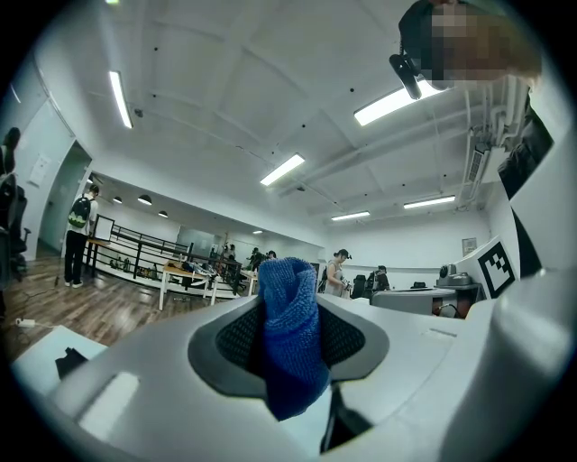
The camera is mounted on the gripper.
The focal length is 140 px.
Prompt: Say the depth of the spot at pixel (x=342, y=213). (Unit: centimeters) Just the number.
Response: 482

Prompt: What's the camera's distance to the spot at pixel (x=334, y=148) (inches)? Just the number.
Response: 98

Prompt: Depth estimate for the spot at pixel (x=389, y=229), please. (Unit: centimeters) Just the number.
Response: 417

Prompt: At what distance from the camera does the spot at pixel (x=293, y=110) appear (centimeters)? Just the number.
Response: 191

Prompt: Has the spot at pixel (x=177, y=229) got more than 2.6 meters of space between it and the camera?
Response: yes

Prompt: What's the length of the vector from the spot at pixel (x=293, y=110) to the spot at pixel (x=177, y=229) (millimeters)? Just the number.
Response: 6940

